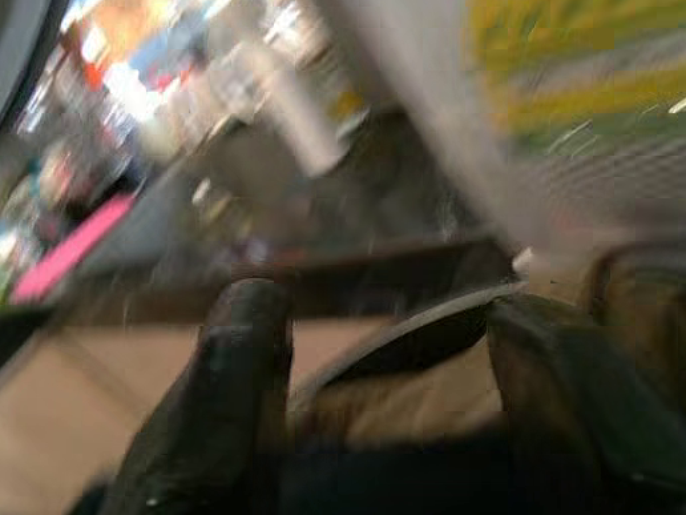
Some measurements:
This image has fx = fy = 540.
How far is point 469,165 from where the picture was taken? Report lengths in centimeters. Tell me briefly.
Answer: 27.0 cm from the camera.
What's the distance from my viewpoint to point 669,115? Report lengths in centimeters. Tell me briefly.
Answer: Somewhere near 18.2 cm.
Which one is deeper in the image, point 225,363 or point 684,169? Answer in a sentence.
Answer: It's point 684,169.
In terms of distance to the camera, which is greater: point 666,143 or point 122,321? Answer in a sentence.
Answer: Point 122,321 is farther.
